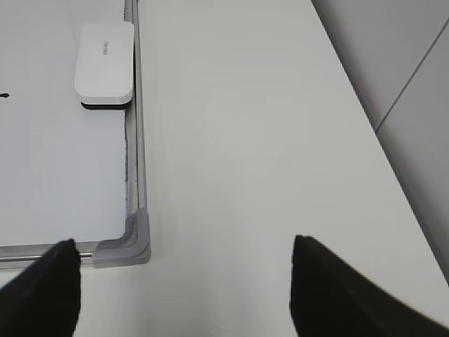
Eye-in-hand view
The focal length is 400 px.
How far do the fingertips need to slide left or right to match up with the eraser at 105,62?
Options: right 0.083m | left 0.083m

left 0.083m

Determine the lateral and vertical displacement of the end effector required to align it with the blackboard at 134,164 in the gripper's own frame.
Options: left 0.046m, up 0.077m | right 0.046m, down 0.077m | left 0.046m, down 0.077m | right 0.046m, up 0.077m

left 0.046m, down 0.077m

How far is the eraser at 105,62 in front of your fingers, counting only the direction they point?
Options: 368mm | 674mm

368mm

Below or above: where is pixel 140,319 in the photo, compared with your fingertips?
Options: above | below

below

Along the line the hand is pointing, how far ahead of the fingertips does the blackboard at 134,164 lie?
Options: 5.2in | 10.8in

10.8in

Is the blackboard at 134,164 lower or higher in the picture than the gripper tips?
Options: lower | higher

higher

